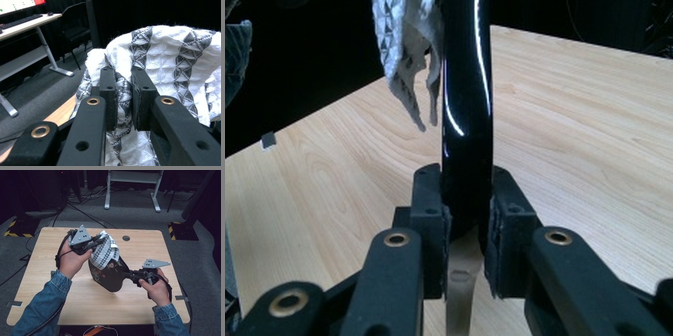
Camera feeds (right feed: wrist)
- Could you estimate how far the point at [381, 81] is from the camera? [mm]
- 574 mm.
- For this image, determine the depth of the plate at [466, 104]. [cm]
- 8.1 cm.
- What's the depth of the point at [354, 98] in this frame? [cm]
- 54.2 cm.
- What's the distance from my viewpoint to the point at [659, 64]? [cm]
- 43.7 cm.
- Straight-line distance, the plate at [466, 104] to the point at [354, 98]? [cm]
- 50.4 cm.
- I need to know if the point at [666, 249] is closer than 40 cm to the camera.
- Yes.
